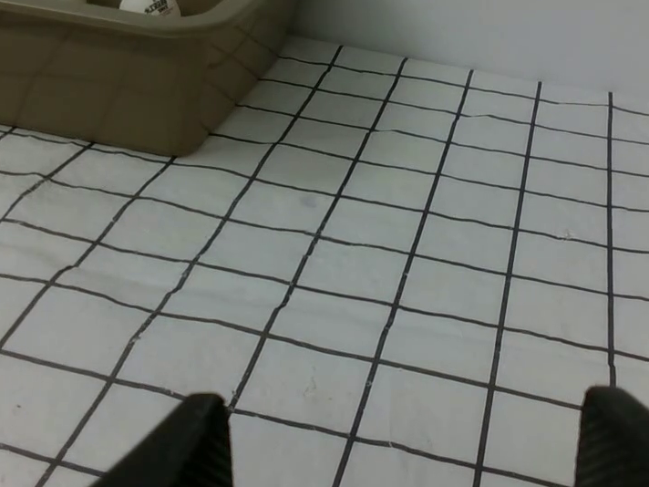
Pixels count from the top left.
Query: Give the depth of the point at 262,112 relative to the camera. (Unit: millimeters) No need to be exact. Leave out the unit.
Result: 517
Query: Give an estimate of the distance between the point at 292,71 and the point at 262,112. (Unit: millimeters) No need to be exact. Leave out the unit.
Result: 66
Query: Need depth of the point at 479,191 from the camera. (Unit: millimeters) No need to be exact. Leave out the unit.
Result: 454
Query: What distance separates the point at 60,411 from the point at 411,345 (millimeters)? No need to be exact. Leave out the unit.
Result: 140
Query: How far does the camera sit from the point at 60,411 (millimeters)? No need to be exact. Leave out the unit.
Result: 316
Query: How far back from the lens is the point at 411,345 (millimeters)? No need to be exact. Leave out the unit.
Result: 351
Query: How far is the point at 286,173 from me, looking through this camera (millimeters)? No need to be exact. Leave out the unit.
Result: 460
